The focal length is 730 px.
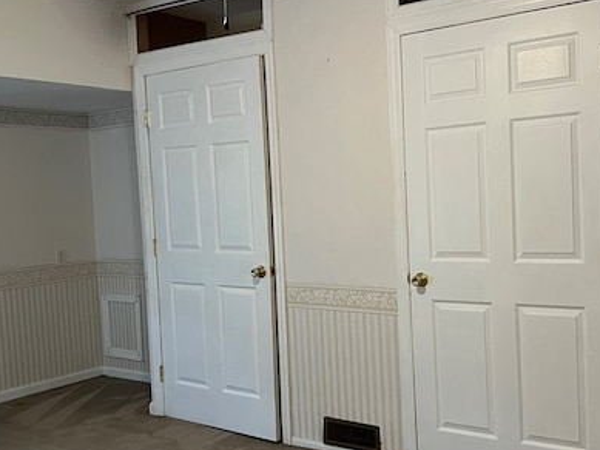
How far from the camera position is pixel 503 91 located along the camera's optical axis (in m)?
2.94

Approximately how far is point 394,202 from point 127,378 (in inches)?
115

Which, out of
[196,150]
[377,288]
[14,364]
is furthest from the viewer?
[14,364]

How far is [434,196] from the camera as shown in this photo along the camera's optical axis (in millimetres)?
3162

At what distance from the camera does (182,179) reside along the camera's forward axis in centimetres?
412

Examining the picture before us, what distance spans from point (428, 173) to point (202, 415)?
198 cm

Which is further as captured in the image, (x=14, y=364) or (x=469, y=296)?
(x=14, y=364)

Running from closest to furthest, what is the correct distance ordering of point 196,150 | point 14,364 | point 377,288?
point 377,288 → point 196,150 → point 14,364

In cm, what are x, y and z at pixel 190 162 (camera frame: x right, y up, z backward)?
(-60, 34, -407)

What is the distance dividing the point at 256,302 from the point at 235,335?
253mm

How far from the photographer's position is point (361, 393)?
349 cm

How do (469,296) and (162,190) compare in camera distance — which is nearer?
(469,296)

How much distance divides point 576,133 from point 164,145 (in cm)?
230

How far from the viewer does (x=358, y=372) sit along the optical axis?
137 inches

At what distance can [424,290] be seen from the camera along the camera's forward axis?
10.6 feet

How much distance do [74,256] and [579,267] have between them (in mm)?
3766

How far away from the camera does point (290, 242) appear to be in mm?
3696

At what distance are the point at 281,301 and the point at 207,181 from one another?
2.58 ft

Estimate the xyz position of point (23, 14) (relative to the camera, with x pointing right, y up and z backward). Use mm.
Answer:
(-1375, 1049, -3773)

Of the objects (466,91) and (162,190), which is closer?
(466,91)

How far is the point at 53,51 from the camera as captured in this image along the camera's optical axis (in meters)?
3.91

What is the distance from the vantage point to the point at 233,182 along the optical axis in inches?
153

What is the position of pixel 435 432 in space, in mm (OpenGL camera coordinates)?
(613, -937, -3247)
